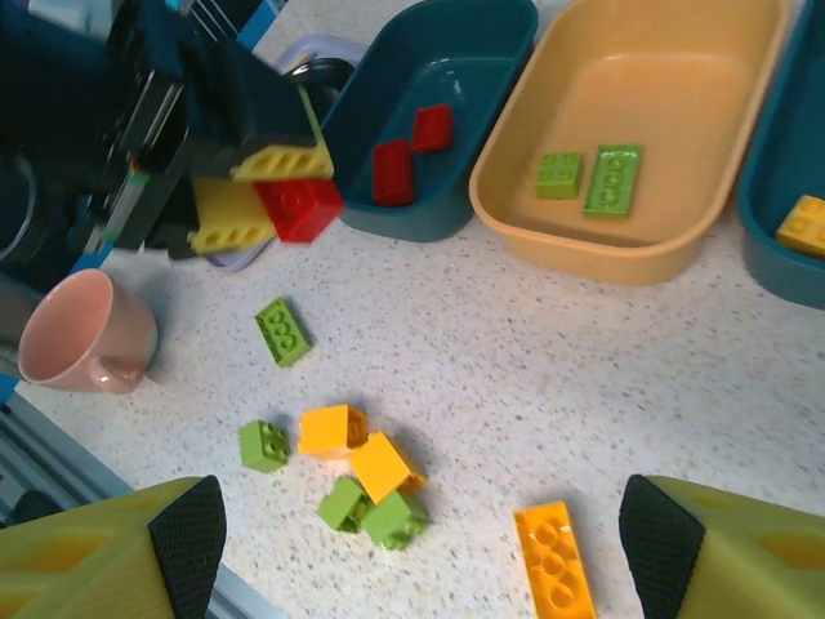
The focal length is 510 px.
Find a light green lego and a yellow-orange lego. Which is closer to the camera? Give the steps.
Light green lego: pixel (609, 200), depth ≈ 37.6 cm
Yellow-orange lego: pixel (557, 577), depth ≈ 27.6 cm
Depths: 27.6 < 37.6
Closer to the camera: yellow-orange lego
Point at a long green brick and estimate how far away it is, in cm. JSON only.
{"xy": [281, 332], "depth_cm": 45.0}
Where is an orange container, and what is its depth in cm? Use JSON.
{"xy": [665, 76], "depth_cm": 41.6}
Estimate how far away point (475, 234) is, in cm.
42.7
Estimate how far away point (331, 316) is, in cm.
44.7
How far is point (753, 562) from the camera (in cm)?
6.0
